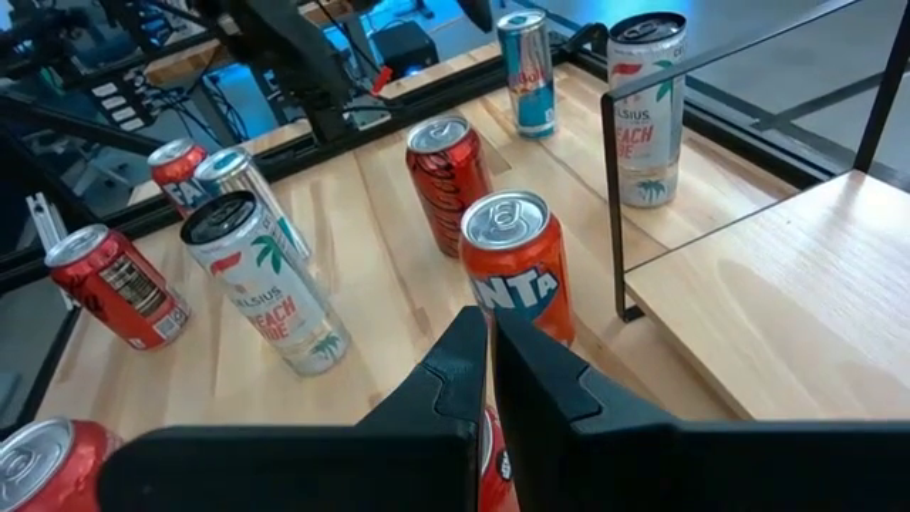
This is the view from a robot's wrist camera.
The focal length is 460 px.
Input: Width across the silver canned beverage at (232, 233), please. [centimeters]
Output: roughly 5.6 cm
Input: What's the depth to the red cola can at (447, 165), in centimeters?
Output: It's roughly 36.8 cm from the lens.
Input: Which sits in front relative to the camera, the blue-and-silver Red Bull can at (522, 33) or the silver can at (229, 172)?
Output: Closer: the silver can
